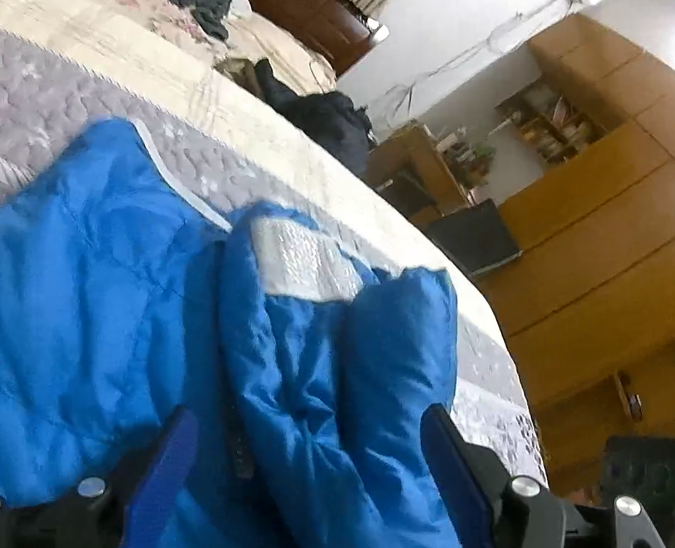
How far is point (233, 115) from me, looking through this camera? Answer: 40.3 cm
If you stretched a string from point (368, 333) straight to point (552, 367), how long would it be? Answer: 167.2 cm
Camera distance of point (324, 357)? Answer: 14.9 cm
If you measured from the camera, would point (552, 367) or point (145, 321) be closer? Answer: Point (145, 321)
